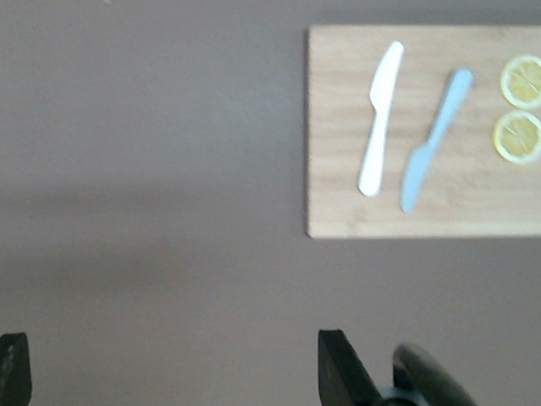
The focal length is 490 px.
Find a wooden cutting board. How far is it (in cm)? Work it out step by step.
Position in the image: (475, 195)
Endpoints: (452, 27), (452, 235)
Size in pixels = 235 - 27 = 208 px
Actual size ≈ 23.7 cm
Depth = focal length · actual size / size in pixels = 490 · 23.7 / 208 = 55.8 cm
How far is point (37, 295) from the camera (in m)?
0.559
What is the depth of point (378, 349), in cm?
56.8
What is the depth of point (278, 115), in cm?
55.6
